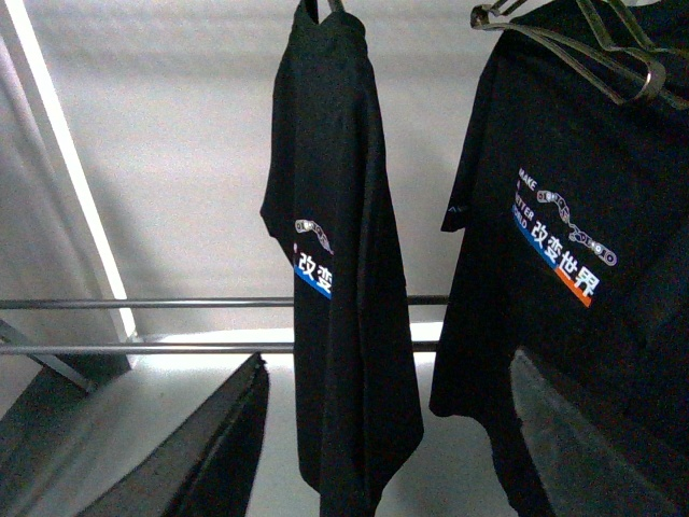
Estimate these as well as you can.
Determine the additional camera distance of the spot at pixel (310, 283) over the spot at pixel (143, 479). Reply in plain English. In this image, the spot at pixel (310, 283) is behind the spot at pixel (143, 479) by roughly 43.1 cm.
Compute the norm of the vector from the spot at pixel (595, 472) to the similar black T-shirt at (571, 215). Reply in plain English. In the real scene, the spot at pixel (595, 472) and the similar black T-shirt at (571, 215) are separated by 51.2 cm, point to point.
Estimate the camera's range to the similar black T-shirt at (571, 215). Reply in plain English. Along the camera's viewing axis, the similar black T-shirt at (571, 215) is 51.9 cm out.
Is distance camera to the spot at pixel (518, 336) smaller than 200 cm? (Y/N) Y
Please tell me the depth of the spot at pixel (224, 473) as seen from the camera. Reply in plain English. The distance between the lens and the spot at pixel (224, 473) is 8.0 cm.
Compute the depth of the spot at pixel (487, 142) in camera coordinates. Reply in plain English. From where the picture was taken, the spot at pixel (487, 142) is about 64.6 cm away.
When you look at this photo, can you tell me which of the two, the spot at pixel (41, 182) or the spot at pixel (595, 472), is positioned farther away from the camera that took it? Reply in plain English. Comparing the spot at pixel (41, 182) with the spot at pixel (595, 472), the object at greater depth is the spot at pixel (41, 182).
